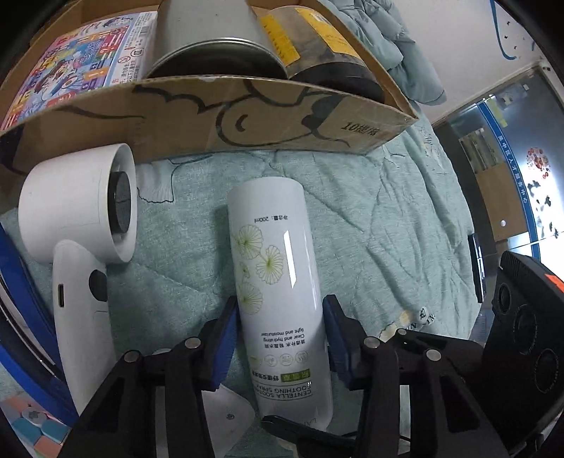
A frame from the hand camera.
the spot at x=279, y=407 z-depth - 3.6 inches
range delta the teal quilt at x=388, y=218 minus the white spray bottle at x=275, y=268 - 4.7 inches
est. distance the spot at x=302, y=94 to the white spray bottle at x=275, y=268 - 3.8 inches
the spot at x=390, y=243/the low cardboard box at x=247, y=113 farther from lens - the spot at x=390, y=243
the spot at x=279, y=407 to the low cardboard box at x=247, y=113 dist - 6.4 inches
